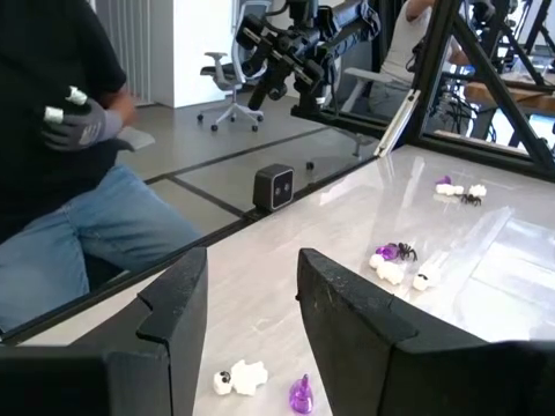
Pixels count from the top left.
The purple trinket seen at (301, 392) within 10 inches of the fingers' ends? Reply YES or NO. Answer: YES
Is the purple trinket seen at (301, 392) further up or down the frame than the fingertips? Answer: down
